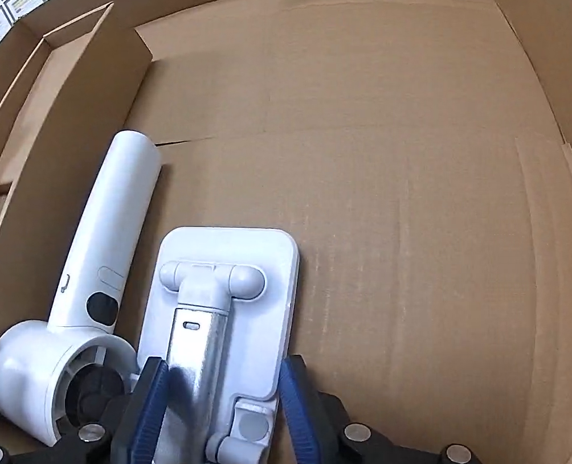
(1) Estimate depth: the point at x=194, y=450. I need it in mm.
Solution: 107 millimeters
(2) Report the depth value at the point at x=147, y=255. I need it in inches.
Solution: 6.6 inches
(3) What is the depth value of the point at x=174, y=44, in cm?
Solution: 24.2 centimeters
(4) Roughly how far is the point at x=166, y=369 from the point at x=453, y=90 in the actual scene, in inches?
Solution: 7.6 inches
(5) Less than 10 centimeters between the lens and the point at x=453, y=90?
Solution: no
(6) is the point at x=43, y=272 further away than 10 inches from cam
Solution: no
